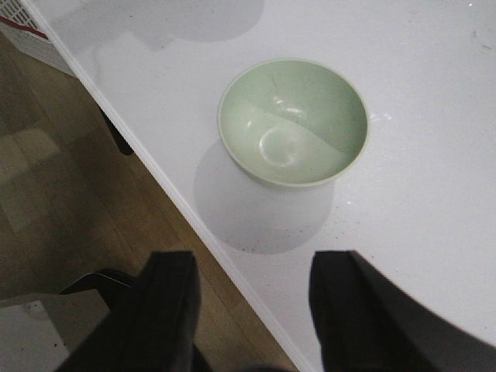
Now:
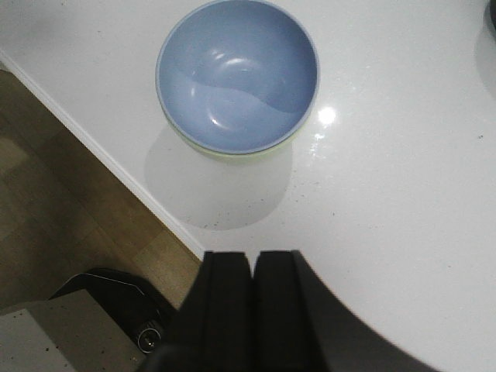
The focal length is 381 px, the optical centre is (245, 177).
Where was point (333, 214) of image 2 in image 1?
[371, 256]
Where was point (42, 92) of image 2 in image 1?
[102, 97]
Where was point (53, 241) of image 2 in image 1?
[70, 236]
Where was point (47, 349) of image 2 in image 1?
[55, 345]
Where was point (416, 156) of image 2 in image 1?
[460, 210]
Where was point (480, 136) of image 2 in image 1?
out of view
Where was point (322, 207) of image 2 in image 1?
[361, 247]
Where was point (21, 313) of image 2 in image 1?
[35, 304]
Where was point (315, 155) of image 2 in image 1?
[357, 195]
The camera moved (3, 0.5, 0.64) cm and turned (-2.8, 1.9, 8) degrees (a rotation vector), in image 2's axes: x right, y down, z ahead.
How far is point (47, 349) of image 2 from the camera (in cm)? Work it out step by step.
In image 1: (55, 345)
Lens distortion: small
Without the rotation = (55, 345) rotated by (2.8, -1.9, -8) degrees = (67, 351)
Shift in x = 67 − 47 = 20 px
Pixels from centre = 67 − 245 = -178 px
Depth = (focal length × move right − pixels from centre × move ahead) ÷ shift = (381 × 3 − (-178) × 0.64) ÷ 20 = (1143 − (-113.92)) ÷ 20 = 1256.92 ÷ 20 = 62.8 cm
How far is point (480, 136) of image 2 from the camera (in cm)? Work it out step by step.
In image 1: out of view, so can't triangulate
Depth ≈ 37.5 cm
